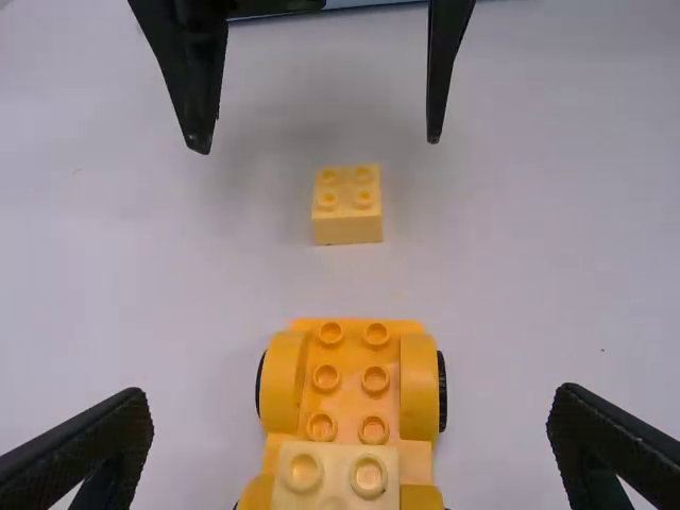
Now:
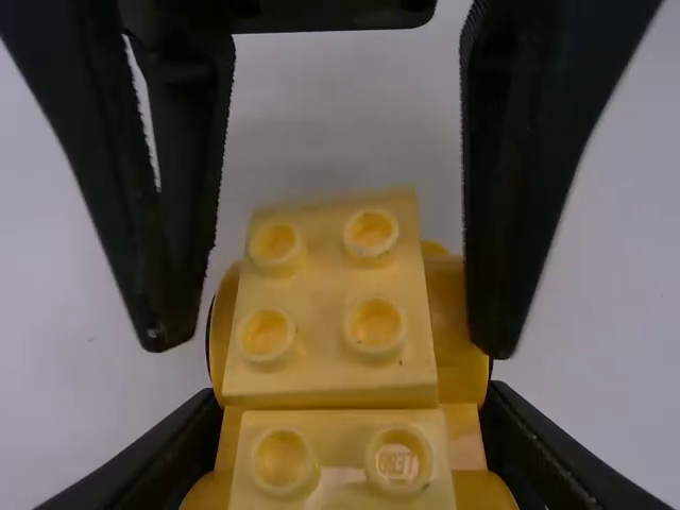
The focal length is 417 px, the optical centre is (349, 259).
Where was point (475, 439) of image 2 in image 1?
moved
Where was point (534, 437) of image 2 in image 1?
on the gripper
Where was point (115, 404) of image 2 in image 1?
[204, 399]
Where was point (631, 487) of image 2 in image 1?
on the gripper
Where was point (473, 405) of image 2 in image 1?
moved
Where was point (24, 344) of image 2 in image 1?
[140, 359]
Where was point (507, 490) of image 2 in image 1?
on the gripper
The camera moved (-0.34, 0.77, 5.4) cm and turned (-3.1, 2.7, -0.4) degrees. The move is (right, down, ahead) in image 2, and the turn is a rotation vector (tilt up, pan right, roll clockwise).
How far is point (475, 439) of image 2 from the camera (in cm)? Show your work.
Match in image 1: it moved, so can't triangulate
Depth ≈ 7.3 cm
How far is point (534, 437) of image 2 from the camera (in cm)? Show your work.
Match in image 1: it moves with the camera, so can't triangulate
Depth ≈ 6.8 cm
